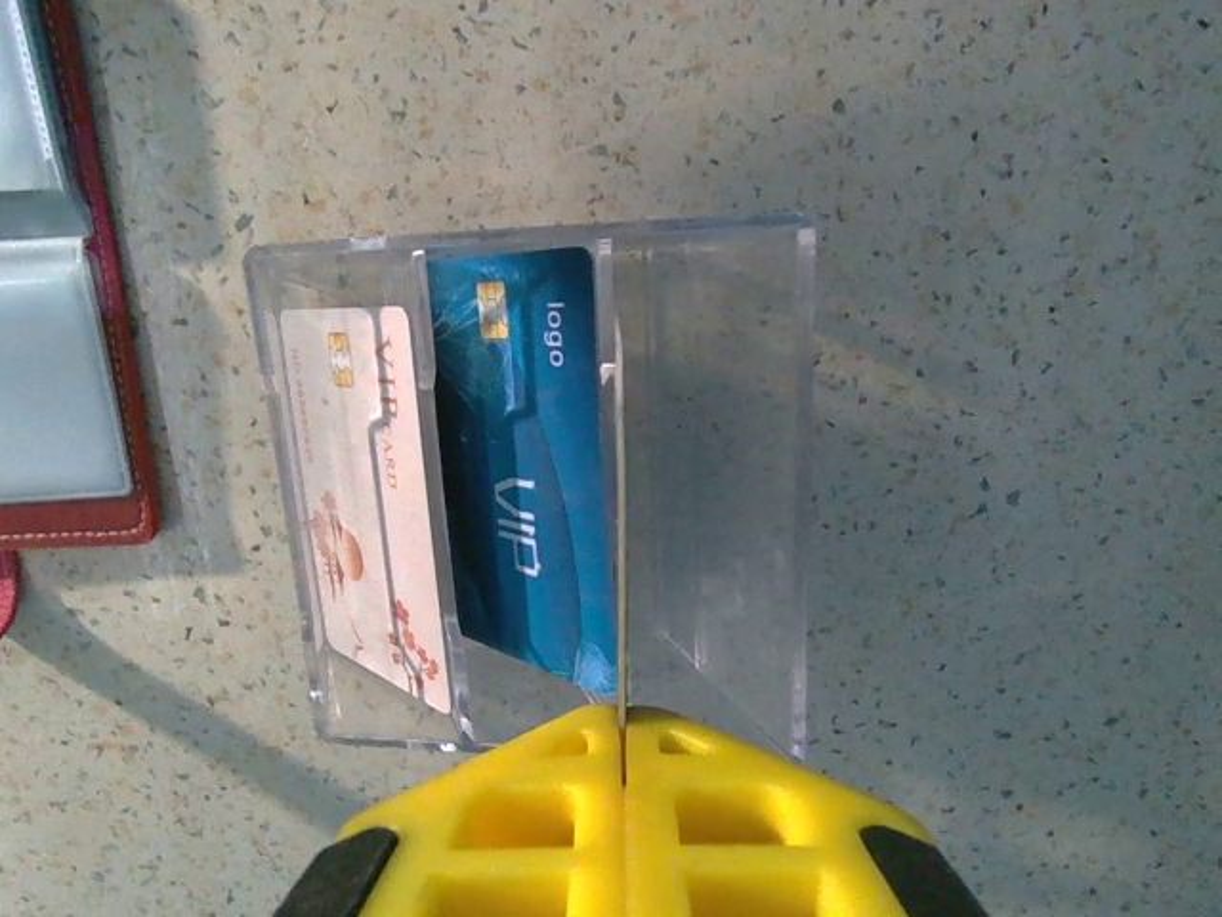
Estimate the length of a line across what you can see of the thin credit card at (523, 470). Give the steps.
Physical size ~ 8.3 cm
Edges: (509, 254), (536, 666)
Apparent size = sqrt((536 - 509)**2 + (666 - 254)**2) = 413 px
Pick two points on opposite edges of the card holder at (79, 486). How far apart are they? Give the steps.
Physical size ~ 11.6 cm
Edges: (78, 52), (78, 545)
Apparent size = 545 - 52 = 493 px
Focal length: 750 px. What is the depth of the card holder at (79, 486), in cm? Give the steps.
Depth = focal length * physical size / apparent size = 750 * 11.6 / 493 = 17.6 cm
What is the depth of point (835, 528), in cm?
19.9
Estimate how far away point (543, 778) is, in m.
0.07
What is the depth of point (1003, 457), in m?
0.20
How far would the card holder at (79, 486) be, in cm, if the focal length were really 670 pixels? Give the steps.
Depth = focal length * physical size / apparent size = 670 * 11.6 / 493 = 15.8 cm
